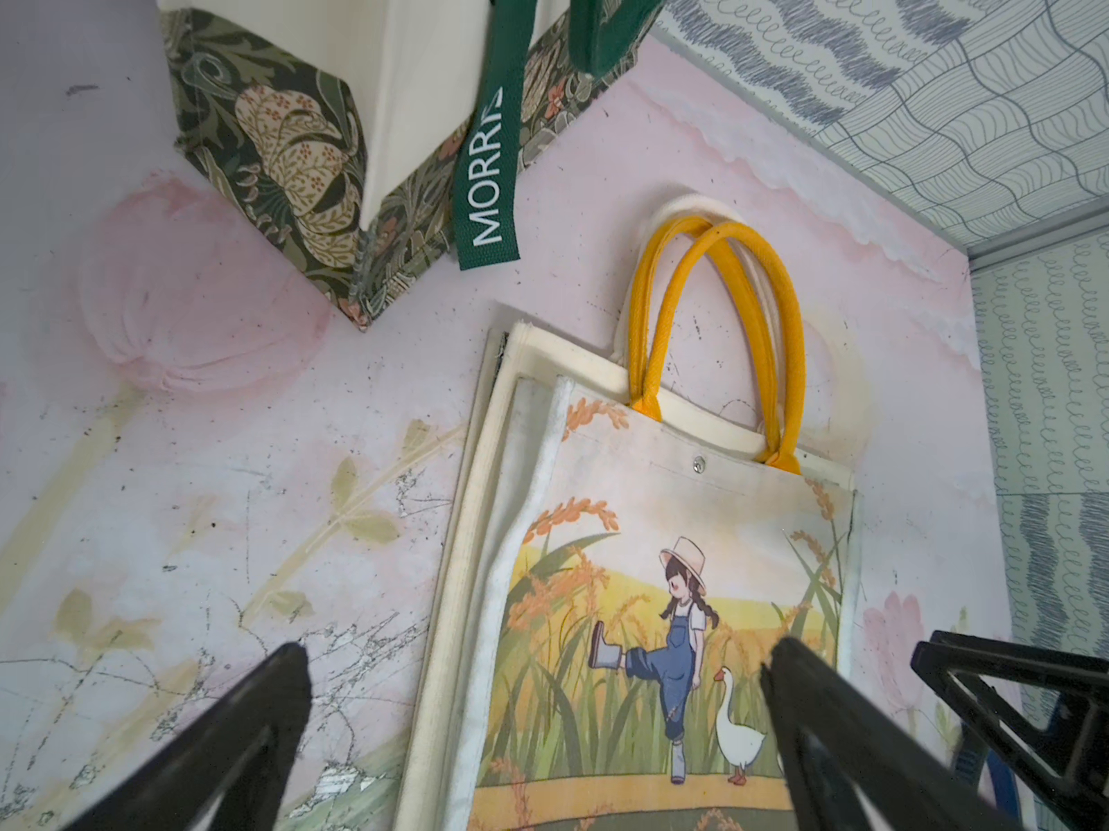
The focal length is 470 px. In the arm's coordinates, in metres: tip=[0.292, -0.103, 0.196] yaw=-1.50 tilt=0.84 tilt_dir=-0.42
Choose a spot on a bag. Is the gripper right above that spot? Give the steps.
Bag: at (667, 549)
Spot straight below the gripper: (384, 581)
Error right in the picture ≈ 0.184 m
Error up in the picture ≈ 0.012 m
Picture right, in the arm's axes = (cos(yaw), sin(yaw)) = (cos(-1.50), sin(-1.50)) = (0.071, -0.997)
Picture up, in the arm's axes = (-sin(yaw), cos(yaw)) = (0.997, 0.071)
Move = error right · picture right + error up · picture up = 0.184 · (0.071, -0.997) + 0.012 · (0.997, 0.071) = (0.025, -0.183) m
Goal = tip + move = (0.292, -0.103) + (0.025, -0.183) = (0.317, -0.286) m
Length of the move = √(0.025² + (-0.183)²) = 0.185 m
Lined up (within 0.02 m)? 0.185 ≥ 0.02, so no
